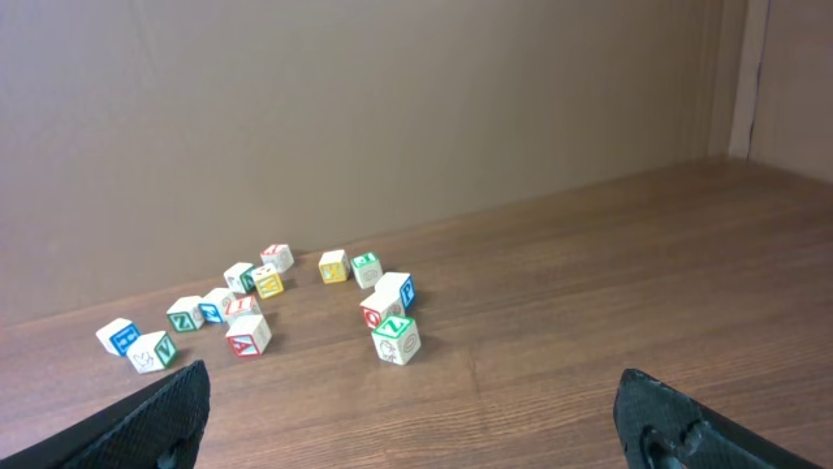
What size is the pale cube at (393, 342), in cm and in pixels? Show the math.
Actual span ≈ 4.6 cm
Endpoints: (380, 356), (415, 321)
Span in the image = √((415 - 380)² + (356 - 321)²) = 49 px
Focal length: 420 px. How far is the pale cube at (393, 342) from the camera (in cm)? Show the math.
Depth = focal length · actual span / span in the image = 420 · 4.6 / 49 = 39.4 cm
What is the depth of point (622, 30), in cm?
56.0
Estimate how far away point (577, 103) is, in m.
0.59
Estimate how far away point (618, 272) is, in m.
0.43
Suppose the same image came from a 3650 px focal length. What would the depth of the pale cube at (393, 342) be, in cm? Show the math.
Depth = focal length · actual span / span in the image = 3650 · 4.6 / 49 = 342.7 cm
